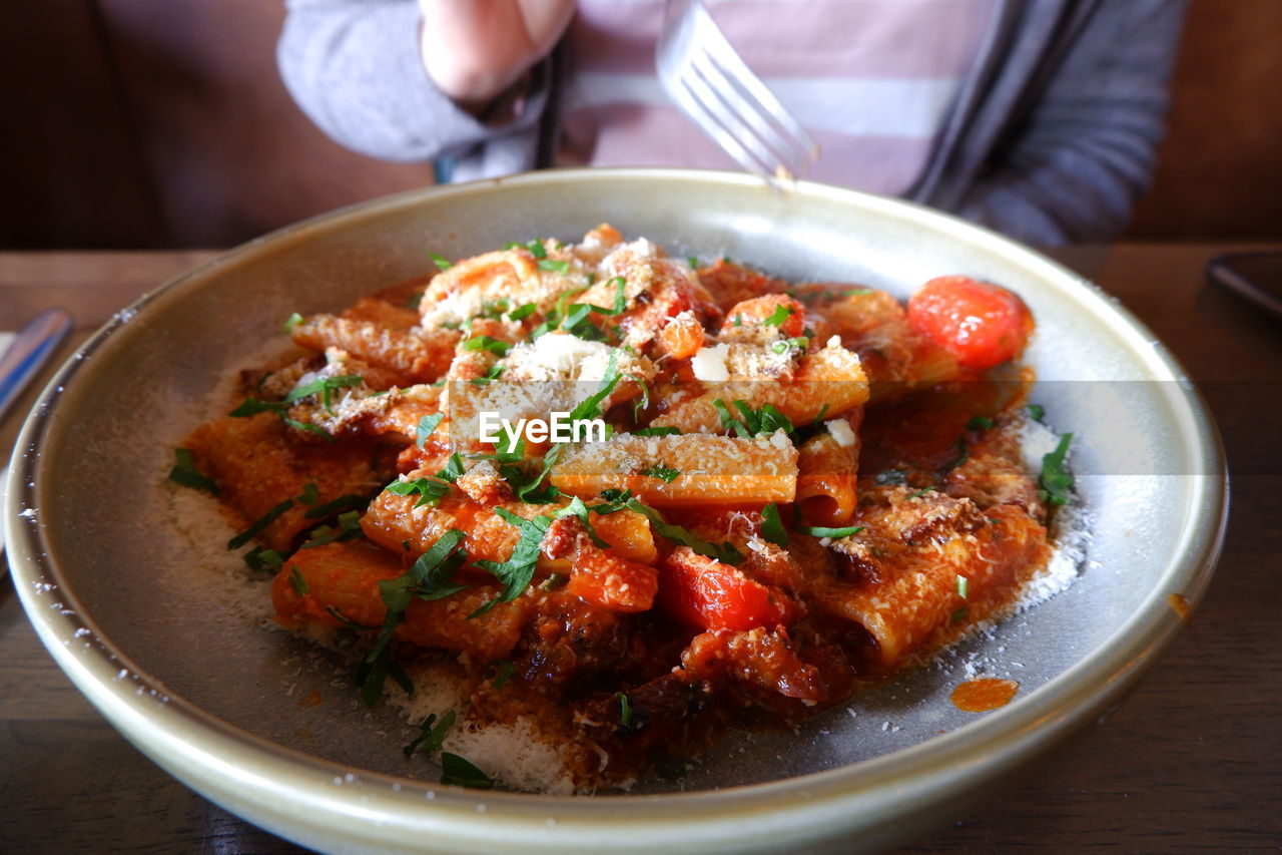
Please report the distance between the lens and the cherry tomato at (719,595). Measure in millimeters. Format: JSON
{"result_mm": 186}

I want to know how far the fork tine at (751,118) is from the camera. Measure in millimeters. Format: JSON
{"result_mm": 283}

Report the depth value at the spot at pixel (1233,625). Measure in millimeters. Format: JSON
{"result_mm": 220}

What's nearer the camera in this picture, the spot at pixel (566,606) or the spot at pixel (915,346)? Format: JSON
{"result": "spot at pixel (566,606)"}

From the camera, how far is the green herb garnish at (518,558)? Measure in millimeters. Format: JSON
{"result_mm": 191}

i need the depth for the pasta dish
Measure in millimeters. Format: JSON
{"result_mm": 200}

